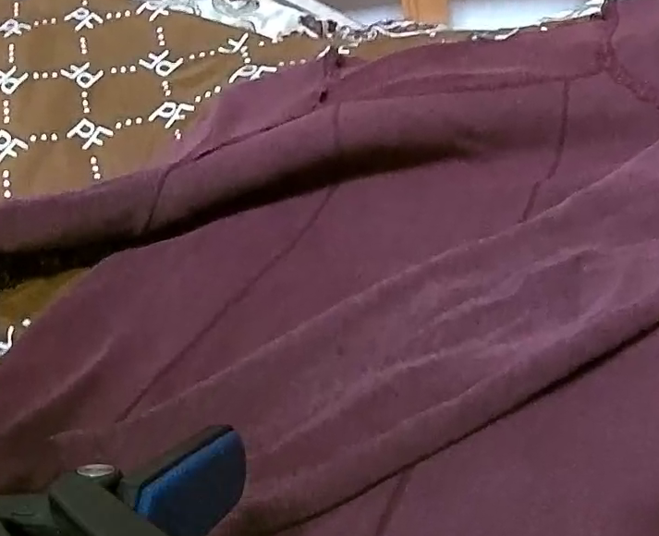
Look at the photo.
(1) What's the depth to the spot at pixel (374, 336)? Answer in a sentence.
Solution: It's about 0.287 m away.
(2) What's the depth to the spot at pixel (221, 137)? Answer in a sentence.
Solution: It's about 0.451 m away.
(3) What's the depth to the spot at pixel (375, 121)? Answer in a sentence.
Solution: It's about 0.408 m away.
